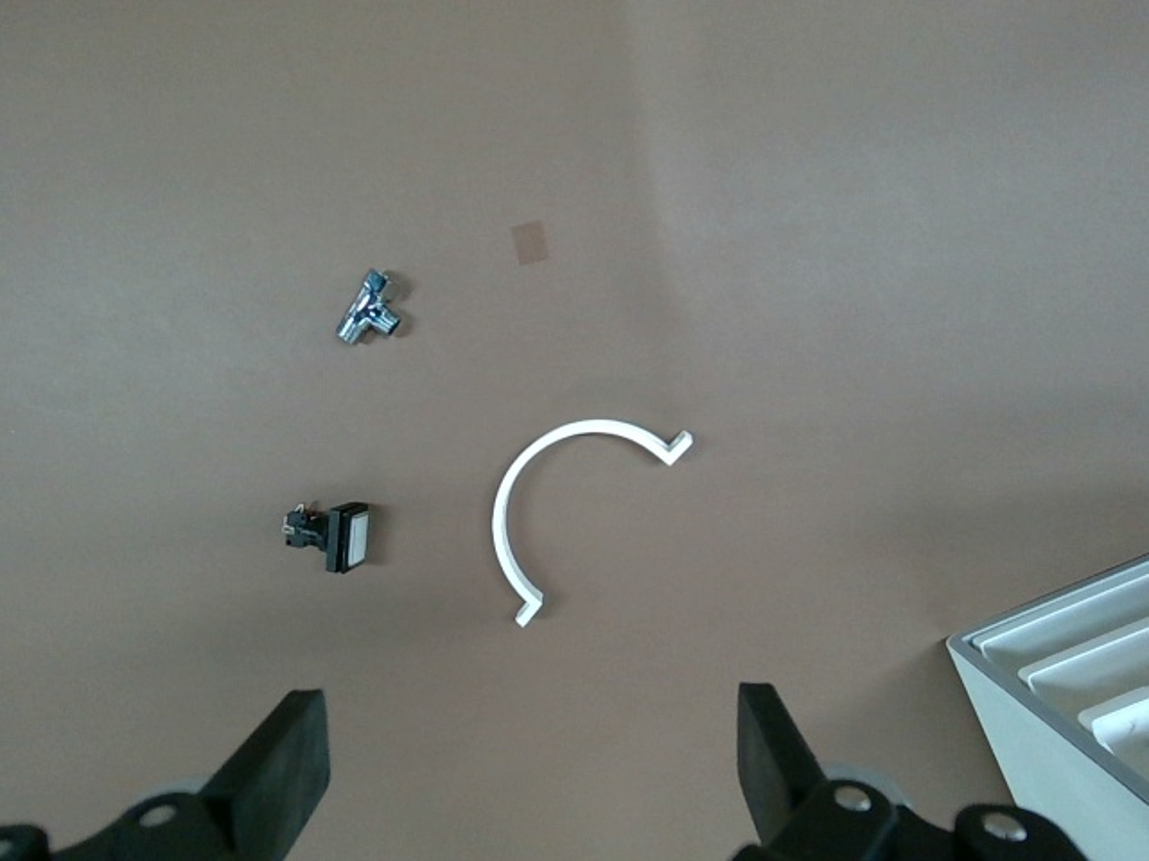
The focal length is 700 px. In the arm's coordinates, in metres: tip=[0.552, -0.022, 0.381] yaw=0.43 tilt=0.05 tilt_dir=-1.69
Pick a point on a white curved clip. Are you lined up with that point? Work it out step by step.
White curved clip: at (668, 452)
Going straight down, the gripper lands at: (580, 453)
Error right in the picture ≈ 0.068 m
Error up in the picture ≈ 0.002 m
Picture right, in the arm's axes = (cos(yaw), sin(yaw)) = (cos(0.43), sin(0.43)) = (0.909, 0.417)
Picture up, in the arm's axes = (-sin(yaw), cos(yaw)) = (-0.417, 0.909)
Move = error right × picture right + error up × picture up = 0.068 × (0.909, 0.417) + 0.002 × (-0.417, 0.909) = (0.061, 0.030) m
Target = tip + move = (0.552, -0.022) + (0.061, 0.030) = (0.613, 0.008) m
Distance to move = √(0.061² + 0.030²) = 0.068 m
Lined up (within 0.02 m)? 0.068 ≥ 0.02, so no
